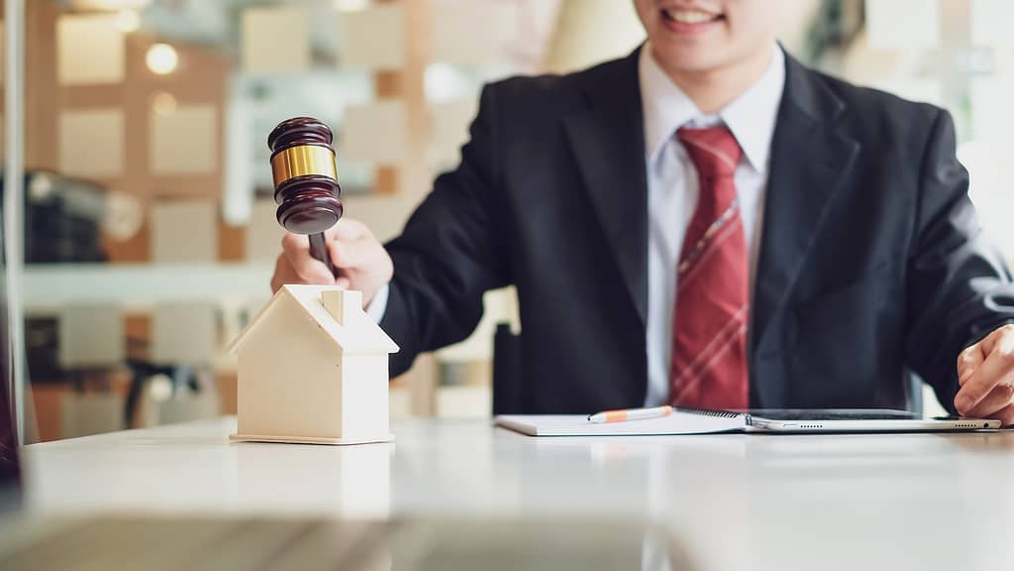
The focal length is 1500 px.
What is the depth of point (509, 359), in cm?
167.2
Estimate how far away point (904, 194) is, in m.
1.639
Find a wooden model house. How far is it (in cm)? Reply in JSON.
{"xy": [312, 371], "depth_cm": 101.5}
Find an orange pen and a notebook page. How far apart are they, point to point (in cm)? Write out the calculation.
Orange pen: at (630, 414), depth ≈ 114.6 cm
Notebook page: at (620, 428), depth ≈ 107.8 cm
Offset in the image plane ≈ 1.3 cm
Depth offset = 114.6 - 107.8 = 6.8 cm
Straight-line distance = sqrt(offset in the image plane^2 + depth offset^2) = sqrt(1.3^2 + 6.8^2) = 6.9 cm
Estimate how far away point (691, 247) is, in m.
1.611
